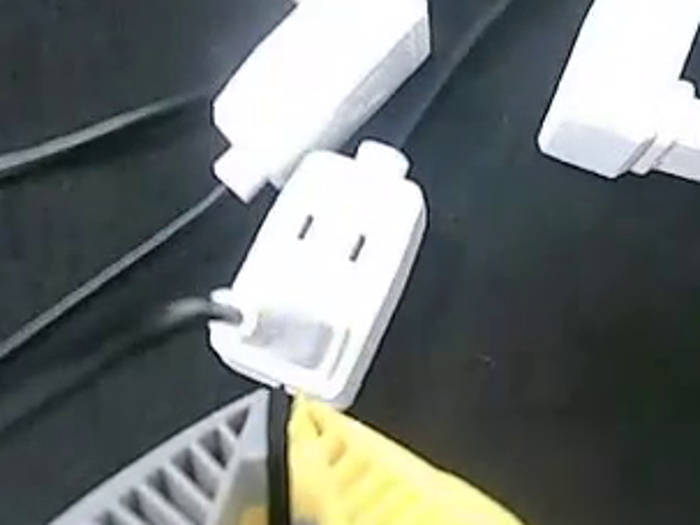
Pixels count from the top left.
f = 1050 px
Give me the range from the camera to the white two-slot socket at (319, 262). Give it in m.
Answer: 0.208
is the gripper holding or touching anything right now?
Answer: its fingertips are right at the end of a white two-slot piece, but it's not clear if they're actually touching it.
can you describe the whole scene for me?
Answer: a few white plastic electrical pieces are lying on a dark surface, with dark cords running off to the left. one near the middle has two narrow slots on its face. at the bottom edge you can see the gripper's fingers, one grey and one yellow.
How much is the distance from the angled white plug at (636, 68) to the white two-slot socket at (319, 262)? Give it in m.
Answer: 0.074
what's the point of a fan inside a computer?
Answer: it moves air through to keep the parts from overheating.
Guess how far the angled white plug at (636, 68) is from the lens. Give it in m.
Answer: 0.211
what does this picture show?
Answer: it shows a gripper with grey and yellow fingers reaching toward white electrical pieces and cords on a dark surface.
